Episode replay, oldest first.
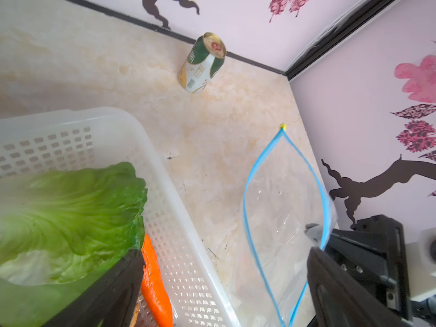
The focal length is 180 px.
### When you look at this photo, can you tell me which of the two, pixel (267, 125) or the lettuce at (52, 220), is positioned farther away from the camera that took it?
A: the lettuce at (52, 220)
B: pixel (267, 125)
B

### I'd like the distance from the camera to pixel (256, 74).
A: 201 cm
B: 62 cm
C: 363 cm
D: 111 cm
B

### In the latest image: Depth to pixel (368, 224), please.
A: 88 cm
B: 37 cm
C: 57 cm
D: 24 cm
D

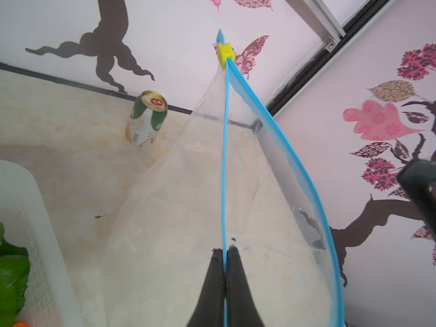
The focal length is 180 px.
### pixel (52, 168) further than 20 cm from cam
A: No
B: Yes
B

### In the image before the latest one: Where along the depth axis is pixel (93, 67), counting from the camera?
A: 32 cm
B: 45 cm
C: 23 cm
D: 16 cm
A

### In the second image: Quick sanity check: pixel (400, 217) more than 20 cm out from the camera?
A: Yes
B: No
A

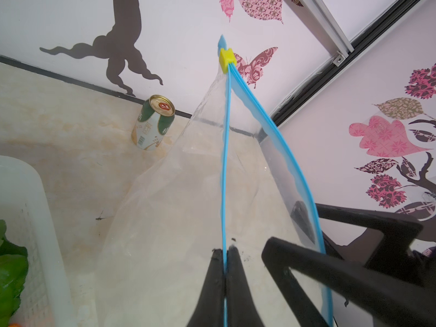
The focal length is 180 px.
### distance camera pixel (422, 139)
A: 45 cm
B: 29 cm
A

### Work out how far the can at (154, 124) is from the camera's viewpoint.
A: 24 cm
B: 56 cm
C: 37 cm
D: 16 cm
C

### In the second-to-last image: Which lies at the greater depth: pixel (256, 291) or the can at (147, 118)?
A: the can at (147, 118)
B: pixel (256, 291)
B

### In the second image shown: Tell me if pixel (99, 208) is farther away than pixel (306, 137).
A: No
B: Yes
A

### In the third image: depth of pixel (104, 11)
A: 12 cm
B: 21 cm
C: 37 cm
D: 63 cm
C

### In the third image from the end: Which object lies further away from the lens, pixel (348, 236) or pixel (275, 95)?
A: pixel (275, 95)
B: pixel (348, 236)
A

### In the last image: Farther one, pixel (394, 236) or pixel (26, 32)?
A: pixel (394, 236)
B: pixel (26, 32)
B

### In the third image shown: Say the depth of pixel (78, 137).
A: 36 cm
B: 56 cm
A

